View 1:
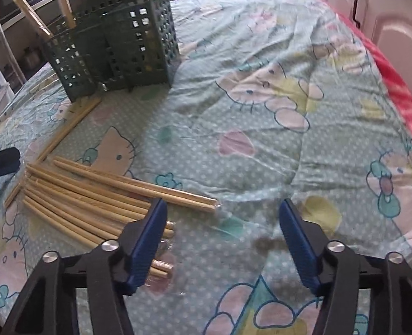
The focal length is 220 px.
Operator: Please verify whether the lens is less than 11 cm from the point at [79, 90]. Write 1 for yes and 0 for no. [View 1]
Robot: 0
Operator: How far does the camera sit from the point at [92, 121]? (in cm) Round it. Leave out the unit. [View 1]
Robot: 24
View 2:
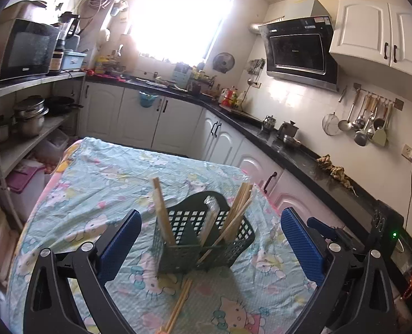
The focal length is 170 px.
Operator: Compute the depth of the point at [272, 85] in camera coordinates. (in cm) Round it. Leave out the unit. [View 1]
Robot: 22
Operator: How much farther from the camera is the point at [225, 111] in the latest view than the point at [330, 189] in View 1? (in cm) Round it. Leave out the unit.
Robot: 124
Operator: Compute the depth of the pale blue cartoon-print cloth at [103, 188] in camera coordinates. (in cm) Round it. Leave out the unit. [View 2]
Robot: 41
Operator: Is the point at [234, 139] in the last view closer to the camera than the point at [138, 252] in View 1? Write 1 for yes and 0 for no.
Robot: 0
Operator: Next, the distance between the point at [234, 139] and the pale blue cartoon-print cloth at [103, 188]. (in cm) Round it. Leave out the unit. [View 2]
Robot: 90
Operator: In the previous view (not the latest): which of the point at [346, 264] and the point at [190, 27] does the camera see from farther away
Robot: point at [190, 27]
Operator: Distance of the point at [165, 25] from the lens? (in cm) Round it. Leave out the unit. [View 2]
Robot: 157
